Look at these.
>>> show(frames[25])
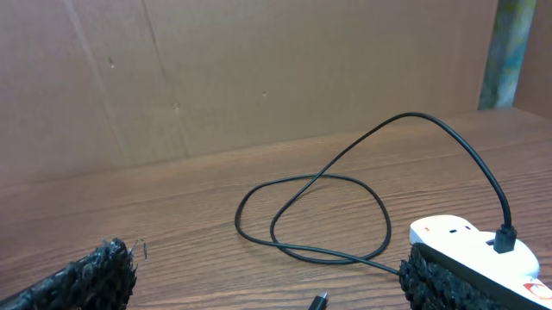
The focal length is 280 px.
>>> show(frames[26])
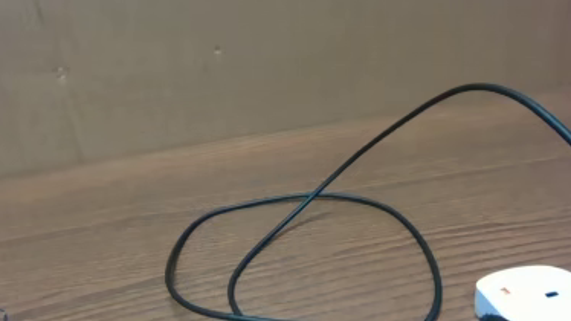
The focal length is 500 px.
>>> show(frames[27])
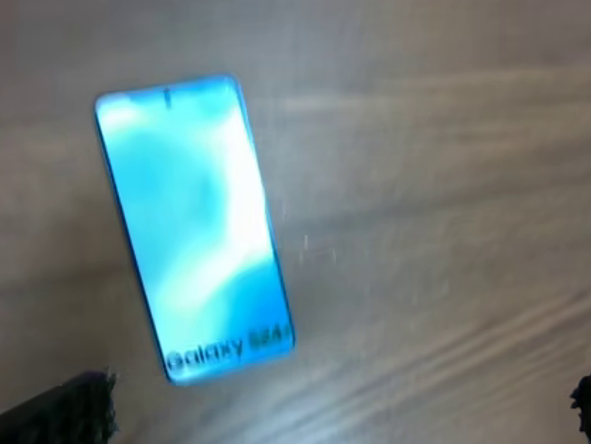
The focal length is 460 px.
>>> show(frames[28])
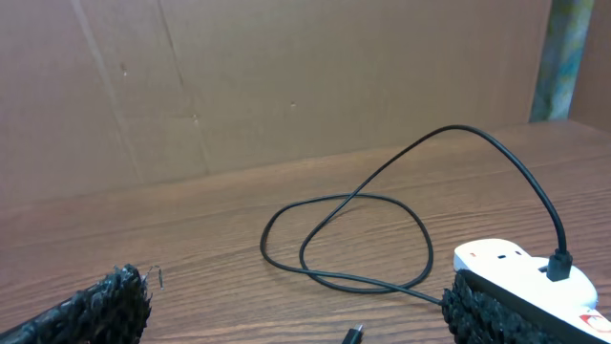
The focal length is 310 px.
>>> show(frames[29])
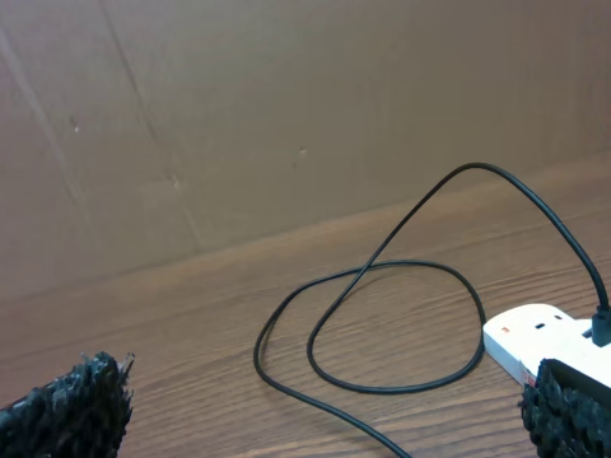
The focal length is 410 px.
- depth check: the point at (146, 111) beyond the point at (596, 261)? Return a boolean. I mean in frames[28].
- true
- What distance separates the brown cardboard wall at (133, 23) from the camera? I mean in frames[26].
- Looks like 55.4 cm.
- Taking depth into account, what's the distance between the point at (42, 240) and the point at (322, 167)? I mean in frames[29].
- Approximately 43.4 cm.
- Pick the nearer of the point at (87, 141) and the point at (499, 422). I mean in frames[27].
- The point at (87, 141) is in front.
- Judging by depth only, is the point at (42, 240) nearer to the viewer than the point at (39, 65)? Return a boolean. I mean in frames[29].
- false
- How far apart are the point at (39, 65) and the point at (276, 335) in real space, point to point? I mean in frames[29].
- The distance is about 46.6 cm.
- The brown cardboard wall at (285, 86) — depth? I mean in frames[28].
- It's about 57.3 cm away.
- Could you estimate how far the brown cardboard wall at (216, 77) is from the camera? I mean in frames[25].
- 57.0 cm.
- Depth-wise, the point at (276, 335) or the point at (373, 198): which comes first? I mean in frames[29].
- The point at (276, 335) is closest.
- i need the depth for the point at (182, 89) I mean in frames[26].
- 59.3 cm, roughly.
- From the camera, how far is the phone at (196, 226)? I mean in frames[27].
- 25.2 cm or so.
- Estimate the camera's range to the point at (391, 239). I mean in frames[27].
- Its depth is about 28.3 cm.
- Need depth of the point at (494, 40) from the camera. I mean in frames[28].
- It's about 55.4 cm away.
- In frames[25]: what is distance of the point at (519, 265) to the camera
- Roughly 14.2 cm.
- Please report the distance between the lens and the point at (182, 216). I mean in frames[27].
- The camera is 25.1 cm from the point at (182, 216).
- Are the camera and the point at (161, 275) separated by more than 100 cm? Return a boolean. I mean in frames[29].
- false
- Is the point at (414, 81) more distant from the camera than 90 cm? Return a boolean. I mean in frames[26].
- false
